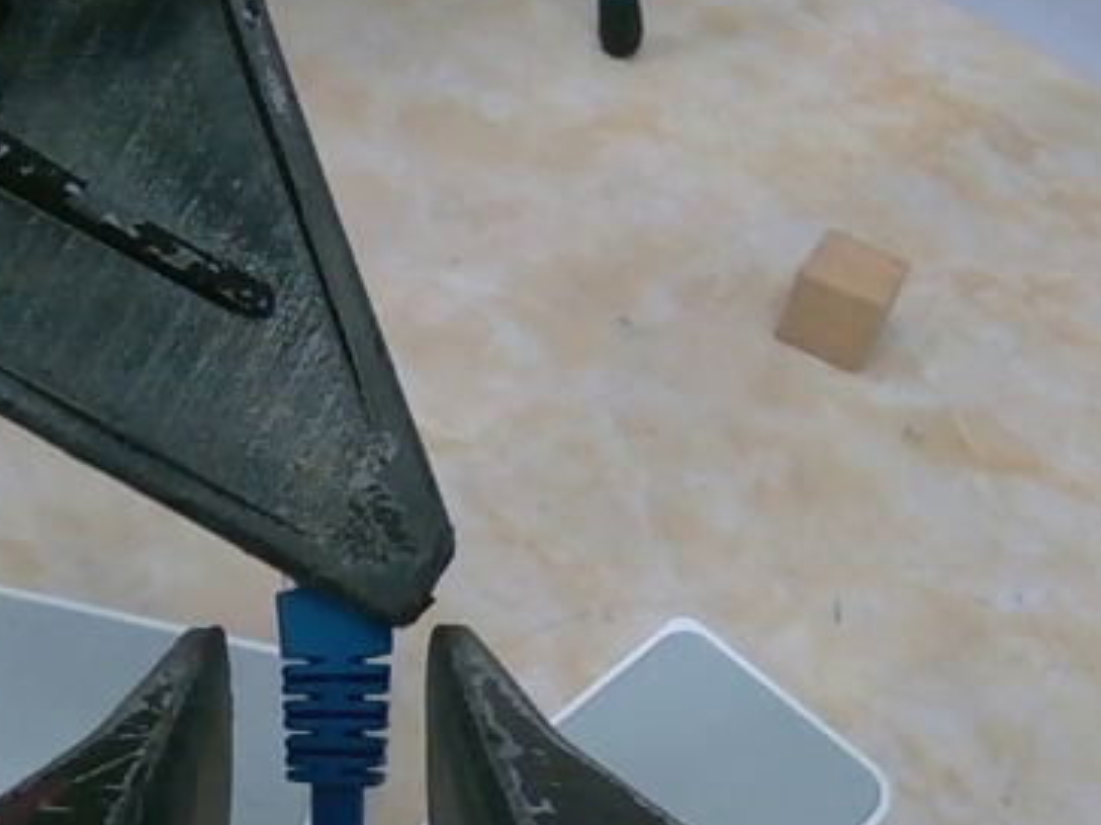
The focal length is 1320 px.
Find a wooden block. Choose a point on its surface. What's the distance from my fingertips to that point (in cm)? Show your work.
Where the fingertips would meet: at (332, 658), depth ≈ 14.9 cm
Wooden block: at (844, 292), depth ≈ 42.7 cm
Ahead = object depth - fingertip depth = 42.7 - 14.9 = 27.8 cm
Right of the fingertips ≈ 16.0 cm
Down from the fingertips ≈ -8.0 cm
Straight-line distance = sqrt(ahead^2 + right^2 + down^2) = sqrt(27.8^2 + 16.0^2 + (-8.0)^2) = 33.1 cm
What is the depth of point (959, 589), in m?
0.38
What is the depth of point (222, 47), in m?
0.14
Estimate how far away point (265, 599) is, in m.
0.36
